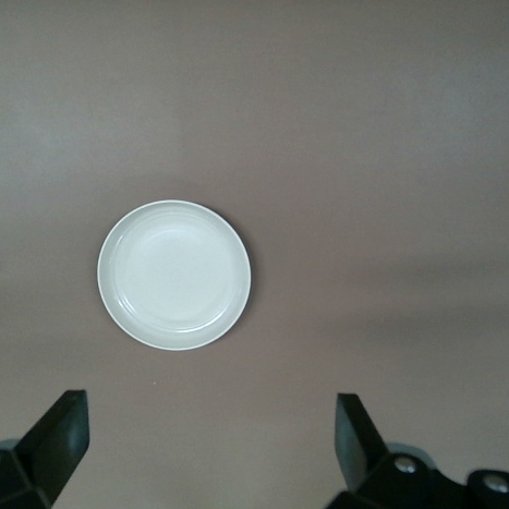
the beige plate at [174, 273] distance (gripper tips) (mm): 407
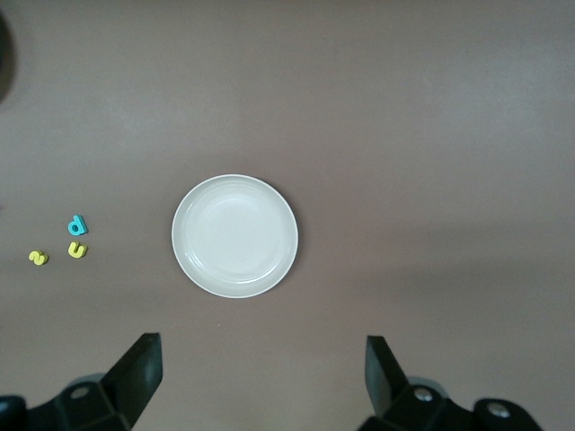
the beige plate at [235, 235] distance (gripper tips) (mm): 407
